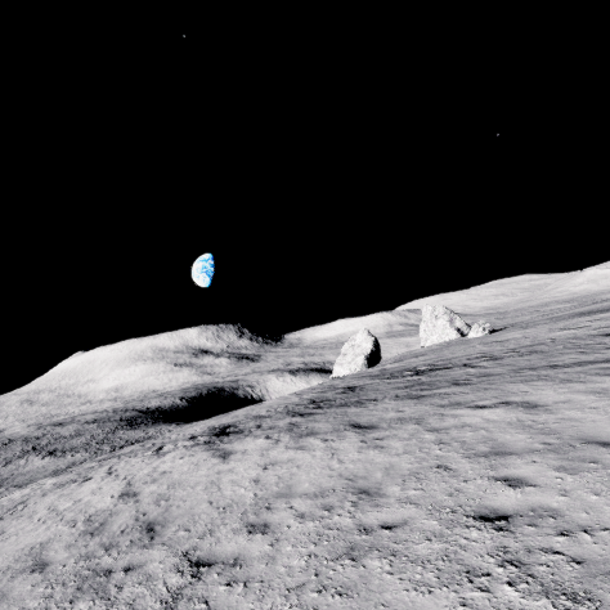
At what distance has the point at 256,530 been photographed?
23.3 ft

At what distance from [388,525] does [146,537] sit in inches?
179

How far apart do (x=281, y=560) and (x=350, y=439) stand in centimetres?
509

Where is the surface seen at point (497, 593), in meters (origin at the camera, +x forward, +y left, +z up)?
(4.51, -1.90, -2.86)

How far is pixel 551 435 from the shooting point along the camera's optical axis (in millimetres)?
8035

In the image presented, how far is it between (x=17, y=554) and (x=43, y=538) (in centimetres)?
62

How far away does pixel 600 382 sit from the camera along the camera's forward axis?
1059 cm

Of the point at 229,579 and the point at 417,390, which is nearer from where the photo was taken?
the point at 229,579

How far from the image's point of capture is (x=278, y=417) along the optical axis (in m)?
16.9

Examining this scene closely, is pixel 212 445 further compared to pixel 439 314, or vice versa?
pixel 439 314

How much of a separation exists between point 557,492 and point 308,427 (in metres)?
8.09

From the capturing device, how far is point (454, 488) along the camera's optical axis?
691 centimetres

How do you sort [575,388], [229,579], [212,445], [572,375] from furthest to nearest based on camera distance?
[212,445]
[572,375]
[575,388]
[229,579]

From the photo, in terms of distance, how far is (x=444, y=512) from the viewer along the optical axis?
627cm

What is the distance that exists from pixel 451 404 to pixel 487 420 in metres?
2.10

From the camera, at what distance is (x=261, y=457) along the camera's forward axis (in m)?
11.2

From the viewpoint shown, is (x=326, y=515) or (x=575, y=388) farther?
(x=575, y=388)

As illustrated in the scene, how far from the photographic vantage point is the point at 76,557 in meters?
7.75

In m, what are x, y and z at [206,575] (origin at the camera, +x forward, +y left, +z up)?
(6.04, 1.39, -3.73)

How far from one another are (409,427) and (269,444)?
4.13 meters

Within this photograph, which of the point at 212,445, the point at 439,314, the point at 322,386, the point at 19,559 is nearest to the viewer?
the point at 19,559

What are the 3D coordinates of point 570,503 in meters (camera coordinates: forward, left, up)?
(5.75, -3.39, -2.53)

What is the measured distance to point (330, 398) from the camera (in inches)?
731
